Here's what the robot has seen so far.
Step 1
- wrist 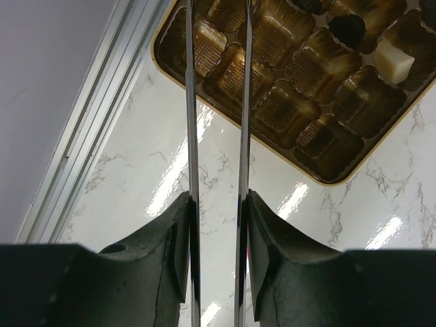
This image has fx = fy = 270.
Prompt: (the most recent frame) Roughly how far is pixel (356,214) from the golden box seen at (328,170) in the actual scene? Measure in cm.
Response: Just about 8.4cm.

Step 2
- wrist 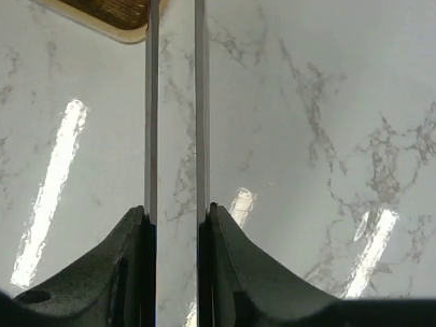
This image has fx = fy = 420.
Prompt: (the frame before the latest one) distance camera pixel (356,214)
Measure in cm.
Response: Estimated at 27.4cm.

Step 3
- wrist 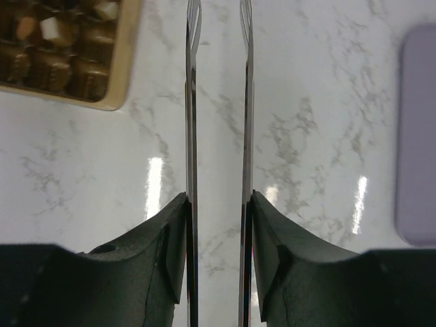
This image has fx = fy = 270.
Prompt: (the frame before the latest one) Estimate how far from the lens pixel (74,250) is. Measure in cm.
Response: 31.9cm or so.

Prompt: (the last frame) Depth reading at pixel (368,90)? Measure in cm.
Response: About 36.4cm from the camera.

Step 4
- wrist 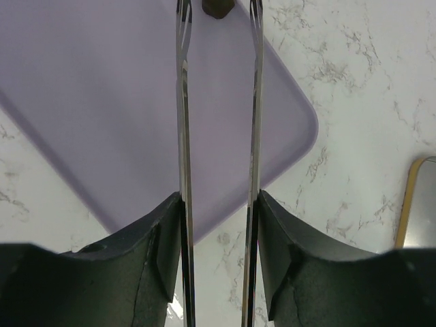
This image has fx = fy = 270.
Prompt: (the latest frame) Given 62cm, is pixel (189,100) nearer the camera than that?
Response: yes

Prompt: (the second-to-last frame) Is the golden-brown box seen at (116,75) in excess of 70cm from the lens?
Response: no

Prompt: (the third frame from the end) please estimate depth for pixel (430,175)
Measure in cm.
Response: It's roughly 36.4cm from the lens.

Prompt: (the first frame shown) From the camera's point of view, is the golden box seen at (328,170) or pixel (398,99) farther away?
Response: The golden box seen at (328,170) is farther.

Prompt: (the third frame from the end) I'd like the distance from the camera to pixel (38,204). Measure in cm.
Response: 30.7cm or so.

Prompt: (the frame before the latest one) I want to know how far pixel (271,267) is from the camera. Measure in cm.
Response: Depth: 8.4cm.

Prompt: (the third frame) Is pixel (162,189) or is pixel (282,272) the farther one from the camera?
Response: Pixel (162,189) is more distant.

